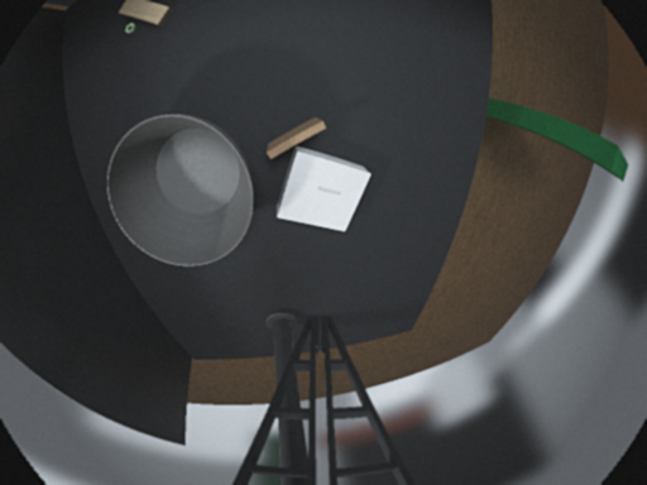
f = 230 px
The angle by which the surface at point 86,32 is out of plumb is 90°.
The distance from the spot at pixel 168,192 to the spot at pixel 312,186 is 26 cm.
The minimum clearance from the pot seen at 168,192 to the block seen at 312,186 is 6 cm.
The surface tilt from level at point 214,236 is 74°.
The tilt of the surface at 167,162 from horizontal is 0°.
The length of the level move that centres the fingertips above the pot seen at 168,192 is 16 cm.
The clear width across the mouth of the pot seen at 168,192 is 22 cm.
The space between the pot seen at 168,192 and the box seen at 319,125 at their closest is 3 cm.
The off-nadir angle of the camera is 38°.
